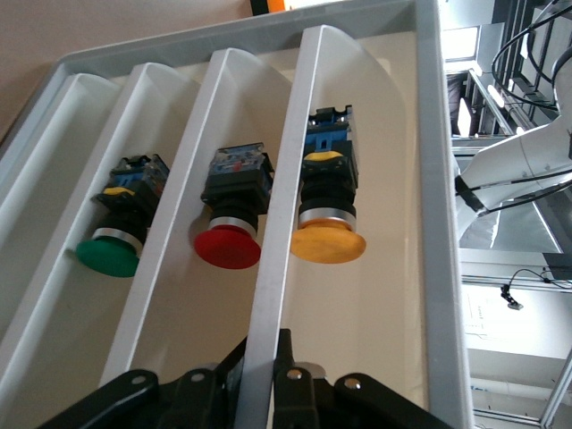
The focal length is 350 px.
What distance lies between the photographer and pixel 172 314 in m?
0.18

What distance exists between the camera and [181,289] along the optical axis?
190 mm

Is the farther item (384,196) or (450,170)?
(384,196)

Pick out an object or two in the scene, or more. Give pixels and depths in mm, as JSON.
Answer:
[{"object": "green button", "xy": [108, 252], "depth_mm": 206}, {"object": "red button", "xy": [229, 246], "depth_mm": 196}]

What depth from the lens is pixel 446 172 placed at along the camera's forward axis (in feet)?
0.47

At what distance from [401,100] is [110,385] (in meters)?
0.21

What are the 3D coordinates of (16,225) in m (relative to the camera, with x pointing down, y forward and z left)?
(0.005, 0.231, 0.183)

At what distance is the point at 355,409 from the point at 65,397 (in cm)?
17.4

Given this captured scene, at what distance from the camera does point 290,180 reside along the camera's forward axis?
0.545ft

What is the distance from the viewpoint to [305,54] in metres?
0.20

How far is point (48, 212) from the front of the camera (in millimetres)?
242

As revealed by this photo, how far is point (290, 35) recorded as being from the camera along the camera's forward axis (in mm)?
223

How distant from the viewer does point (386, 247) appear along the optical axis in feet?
0.78

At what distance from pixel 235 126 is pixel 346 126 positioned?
0.10 metres

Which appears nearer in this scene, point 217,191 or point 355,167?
point 355,167

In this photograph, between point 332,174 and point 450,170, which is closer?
point 450,170

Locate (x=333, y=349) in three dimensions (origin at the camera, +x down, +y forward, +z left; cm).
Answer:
(8.9, 23.3, -3.0)

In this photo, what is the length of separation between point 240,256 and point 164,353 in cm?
6.5
